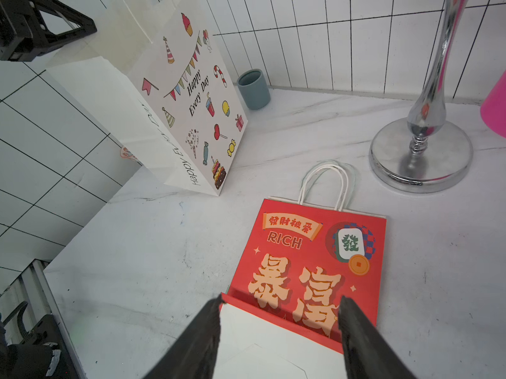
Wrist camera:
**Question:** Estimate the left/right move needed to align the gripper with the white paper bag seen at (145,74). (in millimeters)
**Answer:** Approximately 175 millimeters to the left.

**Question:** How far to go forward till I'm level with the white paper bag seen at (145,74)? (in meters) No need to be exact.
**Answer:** It's 0.24 meters.

